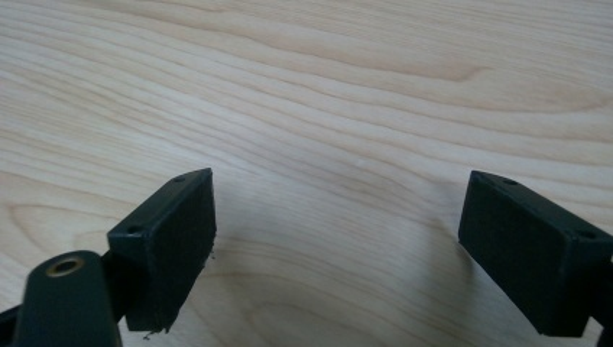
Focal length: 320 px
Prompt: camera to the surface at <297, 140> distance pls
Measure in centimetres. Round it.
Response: Roughly 13 cm.

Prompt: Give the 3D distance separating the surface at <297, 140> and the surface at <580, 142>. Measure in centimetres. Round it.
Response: I get 11 cm.

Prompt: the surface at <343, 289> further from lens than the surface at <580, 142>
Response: nope

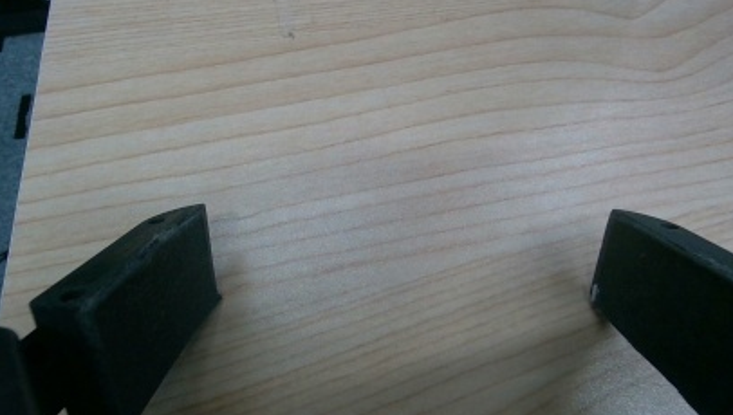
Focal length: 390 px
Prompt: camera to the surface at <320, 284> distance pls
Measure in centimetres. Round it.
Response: Roughly 10 cm.

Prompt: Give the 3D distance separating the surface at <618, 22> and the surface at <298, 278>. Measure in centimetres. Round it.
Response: I get 14 cm.

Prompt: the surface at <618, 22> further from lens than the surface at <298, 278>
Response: yep

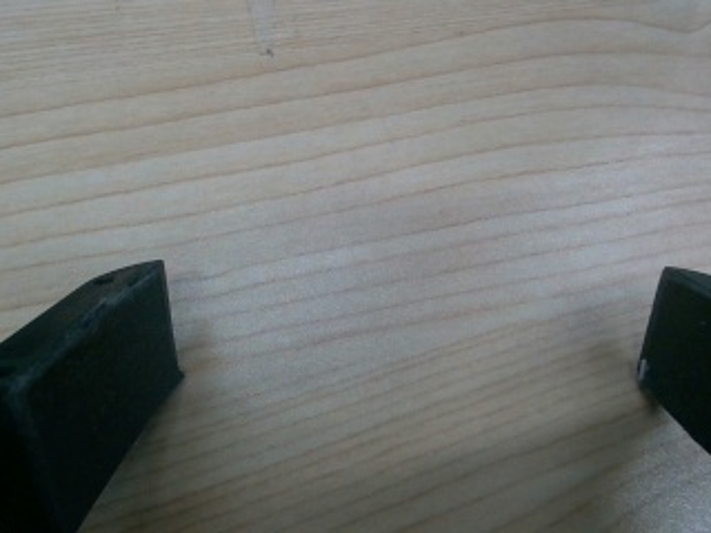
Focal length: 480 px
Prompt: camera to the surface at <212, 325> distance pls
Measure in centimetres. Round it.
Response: Roughly 10 cm.

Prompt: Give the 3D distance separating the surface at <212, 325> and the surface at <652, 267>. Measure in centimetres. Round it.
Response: I get 10 cm.

